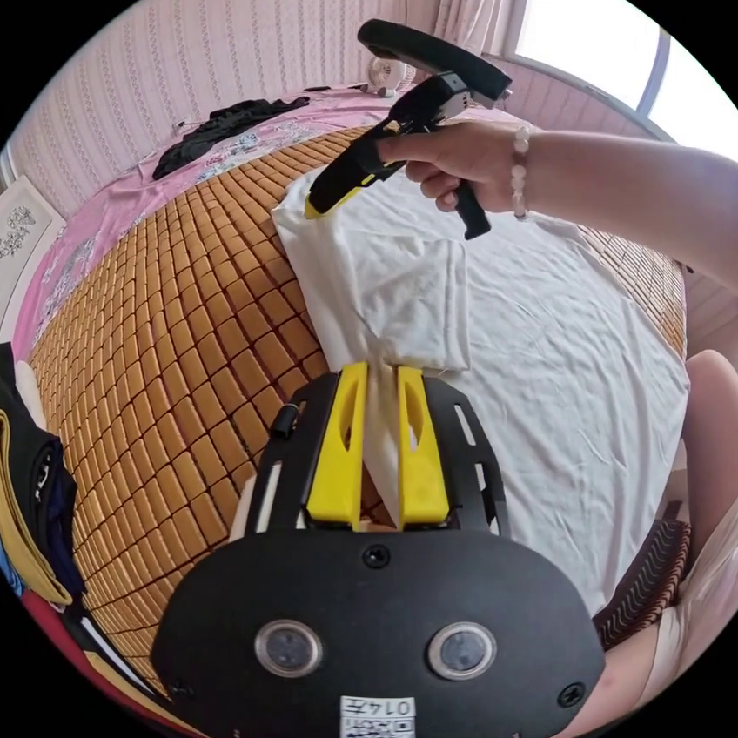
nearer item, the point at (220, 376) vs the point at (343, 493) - The point at (343, 493).
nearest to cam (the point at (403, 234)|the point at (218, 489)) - The point at (218, 489).
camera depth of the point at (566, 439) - 0.18 meters.
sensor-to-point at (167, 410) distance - 0.19 meters.
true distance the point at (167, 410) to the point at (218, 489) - 0.10 meters.
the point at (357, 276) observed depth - 0.24 meters.
